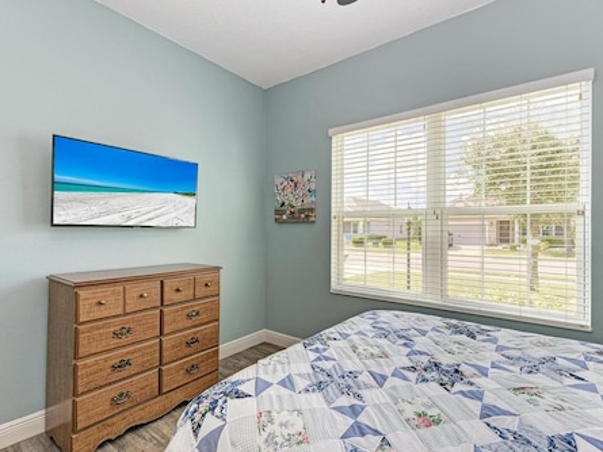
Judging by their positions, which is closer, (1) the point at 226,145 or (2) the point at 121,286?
(2) the point at 121,286

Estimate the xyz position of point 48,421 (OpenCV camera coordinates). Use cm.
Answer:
(-154, 119, 195)

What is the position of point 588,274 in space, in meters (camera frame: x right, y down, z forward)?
(1.72, 0.29, 1.85)

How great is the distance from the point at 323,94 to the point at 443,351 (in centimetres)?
248

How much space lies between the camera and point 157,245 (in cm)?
257

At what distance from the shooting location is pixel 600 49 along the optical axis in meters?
1.80

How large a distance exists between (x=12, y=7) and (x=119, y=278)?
5.59 feet

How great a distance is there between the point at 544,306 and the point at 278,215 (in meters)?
2.36

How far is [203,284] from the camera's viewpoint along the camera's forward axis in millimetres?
2393

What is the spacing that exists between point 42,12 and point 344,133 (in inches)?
88.7

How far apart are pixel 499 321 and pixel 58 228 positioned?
2983 millimetres

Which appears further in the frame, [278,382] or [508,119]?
[508,119]

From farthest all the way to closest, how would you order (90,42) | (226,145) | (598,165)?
(226,145)
(90,42)
(598,165)

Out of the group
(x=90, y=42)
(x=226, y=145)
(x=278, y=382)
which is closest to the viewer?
(x=278, y=382)

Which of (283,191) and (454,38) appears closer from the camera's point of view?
(454,38)

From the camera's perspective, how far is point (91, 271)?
2167mm

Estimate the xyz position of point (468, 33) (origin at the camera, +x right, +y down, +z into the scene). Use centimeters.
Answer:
(121, -140, 226)

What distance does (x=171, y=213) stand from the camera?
258cm

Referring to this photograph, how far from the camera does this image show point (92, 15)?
7.25 ft

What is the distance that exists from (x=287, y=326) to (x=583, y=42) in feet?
10.5

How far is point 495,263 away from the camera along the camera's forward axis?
7.12 ft

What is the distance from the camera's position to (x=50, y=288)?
1.98 meters

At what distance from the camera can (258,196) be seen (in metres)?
3.46
